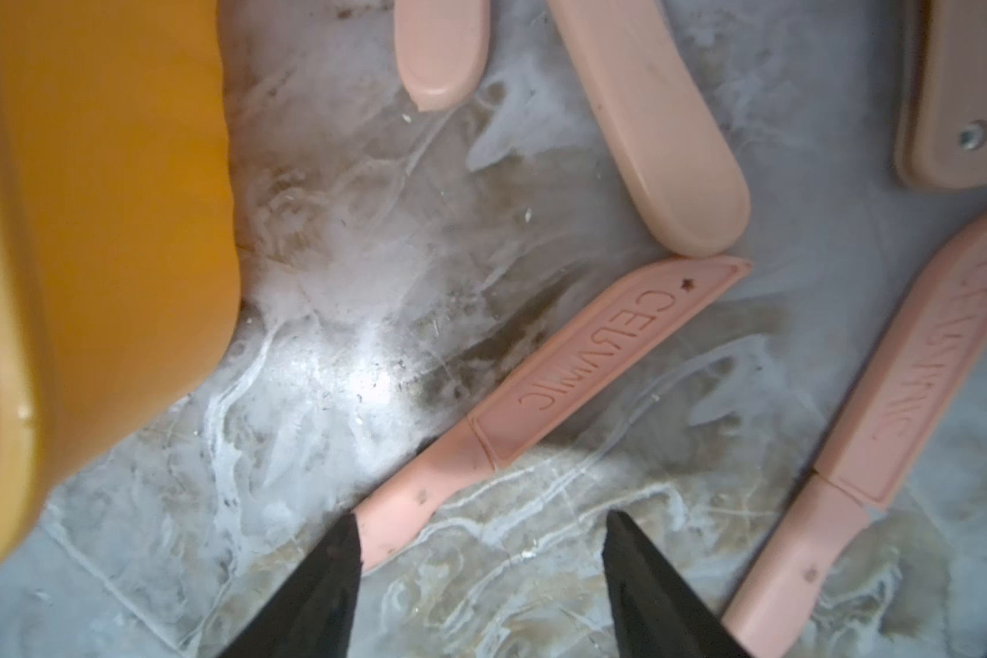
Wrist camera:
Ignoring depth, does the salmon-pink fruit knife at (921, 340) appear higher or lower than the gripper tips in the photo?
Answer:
higher
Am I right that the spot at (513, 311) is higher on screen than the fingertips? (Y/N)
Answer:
Y
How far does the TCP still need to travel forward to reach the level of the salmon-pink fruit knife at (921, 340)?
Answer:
2.5 centimetres
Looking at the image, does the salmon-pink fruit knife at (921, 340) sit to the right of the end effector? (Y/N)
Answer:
Y
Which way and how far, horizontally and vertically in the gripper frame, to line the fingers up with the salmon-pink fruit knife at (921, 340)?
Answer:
right: 11.1 centimetres, up: 3.7 centimetres
